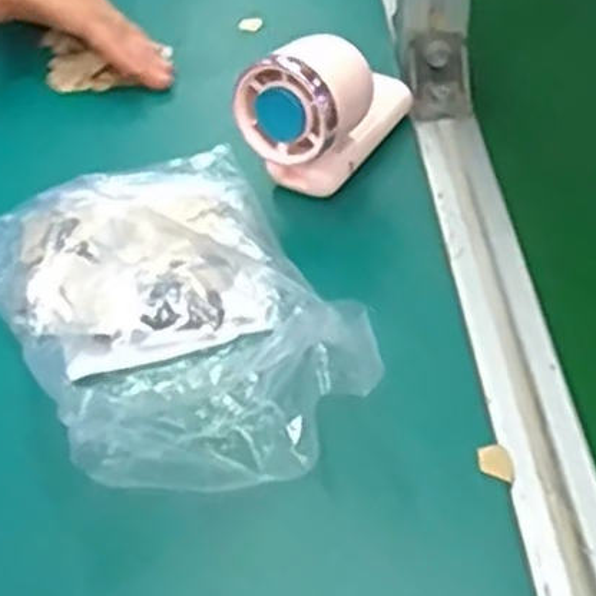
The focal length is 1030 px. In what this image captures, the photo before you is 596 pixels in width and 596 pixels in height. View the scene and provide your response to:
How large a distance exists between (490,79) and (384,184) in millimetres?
134

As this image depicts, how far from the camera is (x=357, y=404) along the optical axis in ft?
1.479

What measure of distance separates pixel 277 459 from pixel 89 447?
8.0 cm

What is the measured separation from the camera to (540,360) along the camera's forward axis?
18.67 inches

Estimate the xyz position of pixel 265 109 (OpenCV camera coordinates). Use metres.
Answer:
(-0.016, -0.097, 0.521)

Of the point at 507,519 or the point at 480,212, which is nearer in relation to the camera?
the point at 507,519

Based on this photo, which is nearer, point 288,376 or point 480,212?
point 288,376

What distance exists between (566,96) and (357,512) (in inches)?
13.71

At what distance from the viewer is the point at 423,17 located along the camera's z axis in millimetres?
606

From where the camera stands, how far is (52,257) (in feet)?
1.680

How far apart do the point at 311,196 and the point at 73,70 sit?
0.649 ft

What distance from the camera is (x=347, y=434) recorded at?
444 mm

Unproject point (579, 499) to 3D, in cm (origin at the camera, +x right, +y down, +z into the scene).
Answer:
(11.4, 8.0, 42.1)

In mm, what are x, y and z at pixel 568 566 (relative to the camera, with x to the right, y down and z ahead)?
(103, 101, 400)

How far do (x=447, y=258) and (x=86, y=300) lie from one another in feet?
0.594

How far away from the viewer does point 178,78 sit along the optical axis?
0.648 meters

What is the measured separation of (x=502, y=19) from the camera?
28.21 inches

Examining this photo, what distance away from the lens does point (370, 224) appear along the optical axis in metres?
0.550

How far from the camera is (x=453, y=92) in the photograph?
0.620 meters

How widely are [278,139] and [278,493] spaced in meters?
0.189
